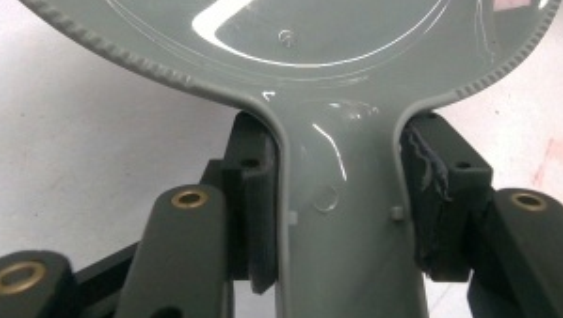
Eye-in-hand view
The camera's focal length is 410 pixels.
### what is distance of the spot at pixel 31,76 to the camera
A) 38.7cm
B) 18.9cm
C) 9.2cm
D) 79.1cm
B

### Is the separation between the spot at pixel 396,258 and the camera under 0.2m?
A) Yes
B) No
A

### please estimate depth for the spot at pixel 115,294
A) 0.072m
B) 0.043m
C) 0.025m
A

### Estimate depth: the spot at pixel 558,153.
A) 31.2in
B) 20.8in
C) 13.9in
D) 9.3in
D

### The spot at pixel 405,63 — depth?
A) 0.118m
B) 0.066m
A

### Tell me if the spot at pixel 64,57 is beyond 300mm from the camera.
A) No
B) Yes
A

